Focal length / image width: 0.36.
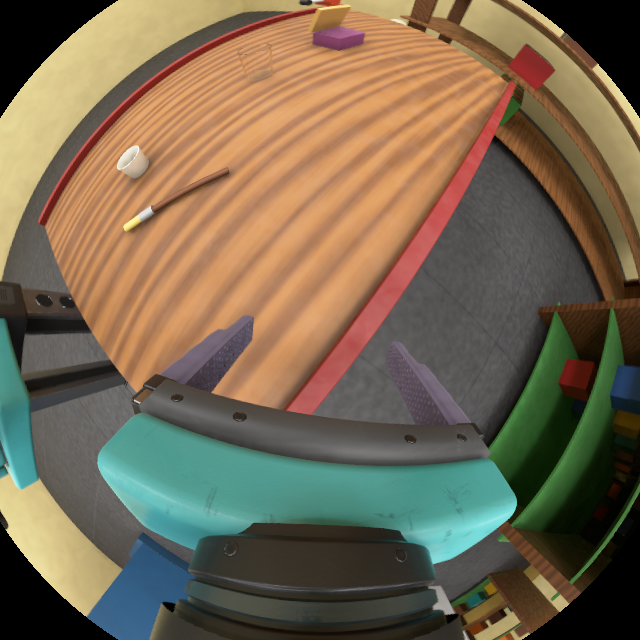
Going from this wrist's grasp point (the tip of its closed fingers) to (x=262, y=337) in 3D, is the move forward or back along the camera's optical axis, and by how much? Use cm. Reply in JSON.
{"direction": "forward", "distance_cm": 9.4}

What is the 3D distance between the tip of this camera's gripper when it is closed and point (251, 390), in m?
0.156

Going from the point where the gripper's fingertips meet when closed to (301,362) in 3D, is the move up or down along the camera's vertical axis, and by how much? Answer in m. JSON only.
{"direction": "down", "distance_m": 0.038}

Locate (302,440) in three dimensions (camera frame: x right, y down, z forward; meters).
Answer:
(-0.005, 0.036, 0.062)

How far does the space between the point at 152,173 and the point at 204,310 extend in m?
0.325

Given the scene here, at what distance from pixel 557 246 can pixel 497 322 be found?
1.298 metres

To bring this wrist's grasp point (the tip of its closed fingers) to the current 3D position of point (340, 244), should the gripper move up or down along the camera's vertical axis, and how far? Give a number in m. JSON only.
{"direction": "up", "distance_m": 0.125}

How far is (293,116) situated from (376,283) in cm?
36.0

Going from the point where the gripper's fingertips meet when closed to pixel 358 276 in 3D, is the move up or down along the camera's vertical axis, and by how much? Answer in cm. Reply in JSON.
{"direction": "up", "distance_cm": 7.9}

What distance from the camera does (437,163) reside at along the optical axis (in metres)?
0.315

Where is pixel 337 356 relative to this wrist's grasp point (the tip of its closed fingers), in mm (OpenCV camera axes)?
(20, 25, 66)

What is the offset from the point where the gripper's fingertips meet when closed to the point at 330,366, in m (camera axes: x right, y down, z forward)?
(0.011, 0.037, 0.066)

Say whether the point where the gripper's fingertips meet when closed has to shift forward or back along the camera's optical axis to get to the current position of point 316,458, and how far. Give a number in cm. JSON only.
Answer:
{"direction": "back", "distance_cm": 15.0}

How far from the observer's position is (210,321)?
29.9 centimetres

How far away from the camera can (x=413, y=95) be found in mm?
320

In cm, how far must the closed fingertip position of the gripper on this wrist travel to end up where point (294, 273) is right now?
13.2

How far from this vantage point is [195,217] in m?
0.301

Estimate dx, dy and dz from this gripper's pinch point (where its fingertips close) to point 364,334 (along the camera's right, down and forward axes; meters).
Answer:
(0.053, -0.002, 0.067)

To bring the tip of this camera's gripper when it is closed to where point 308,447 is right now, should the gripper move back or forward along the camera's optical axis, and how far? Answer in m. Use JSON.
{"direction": "back", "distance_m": 0.148}

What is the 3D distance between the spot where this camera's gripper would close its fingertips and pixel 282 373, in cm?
12.0
